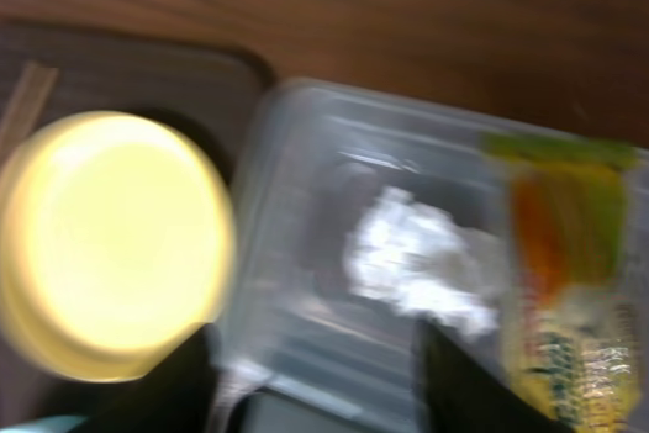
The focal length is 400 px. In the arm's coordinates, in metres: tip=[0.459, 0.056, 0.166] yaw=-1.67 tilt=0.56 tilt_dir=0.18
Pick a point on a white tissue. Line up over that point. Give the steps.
White tissue: at (426, 265)
Where the gripper would land: (352, 290)
Error right in the picture ≈ 0.041 m
Error up in the picture ≈ 0.018 m
Picture right, in the arm's axes = (cos(yaw), sin(yaw)) = (cos(-1.67), sin(-1.67)) = (-0.099, -0.995)
Picture up, in the arm's axes = (-sin(yaw), cos(yaw)) = (0.995, -0.099)
Move = error right × picture right + error up × picture up = 0.041 × (-0.099, -0.995) + 0.018 × (0.995, -0.099) = (0.014, -0.043) m
Goal = tip + move = (0.459, 0.056) + (0.014, -0.043) = (0.473, 0.013) m
Length of the move = √(0.014² + (-0.043)²) = 0.045 m
Lined up before the move (within 0.02 m)? 0.045 ≥ 0.02, so no
